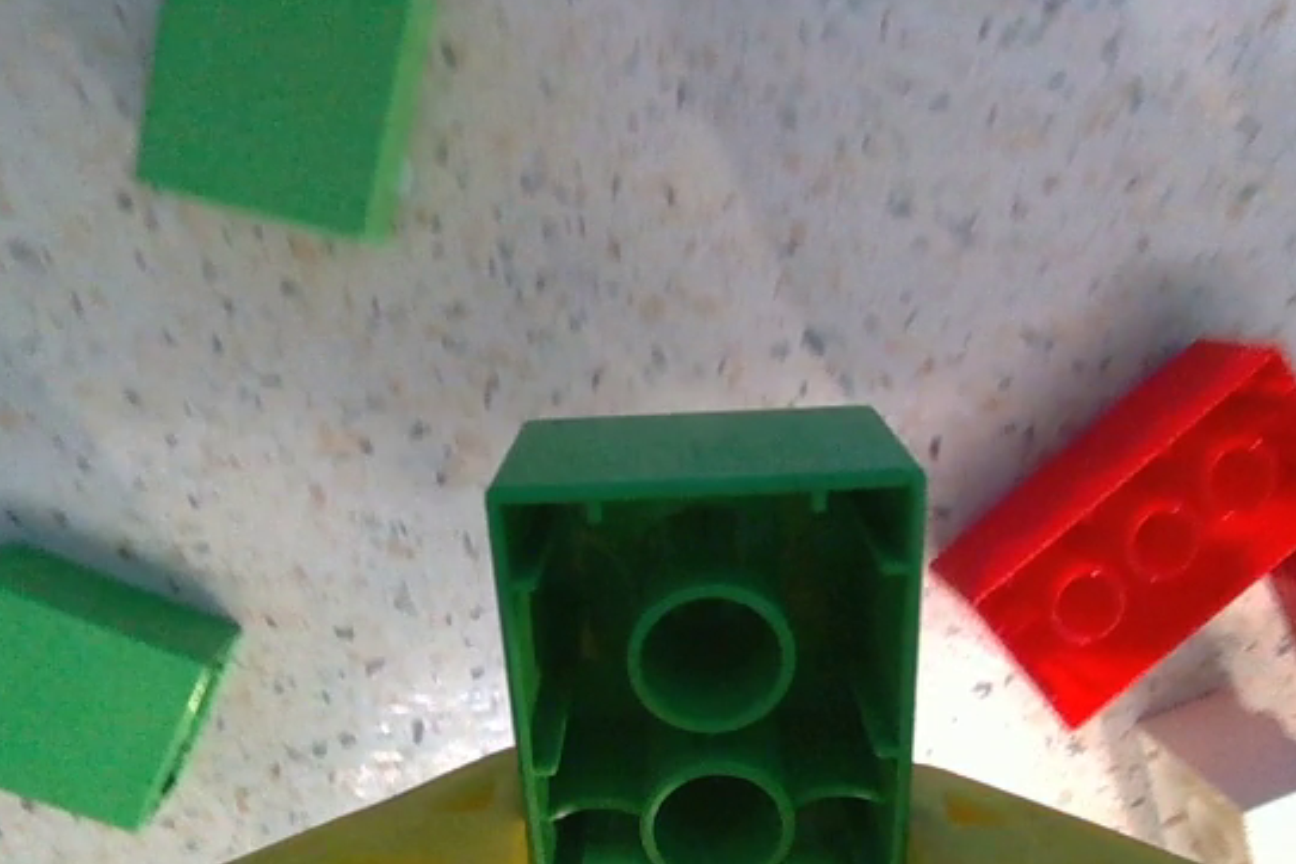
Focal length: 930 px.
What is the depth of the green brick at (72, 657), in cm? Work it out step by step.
Real size ≈ 3.4 cm
Endpoints: (22, 793), (102, 576)
Apparent size = √((102 - 22)² + (793 - 576)²) = 231 px
Distance = focal length × real size / apparent size = 930 × 3.4 / 231 = 13.7 cm
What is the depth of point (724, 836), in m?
0.082
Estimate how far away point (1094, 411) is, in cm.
16.8
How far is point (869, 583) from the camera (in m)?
0.076
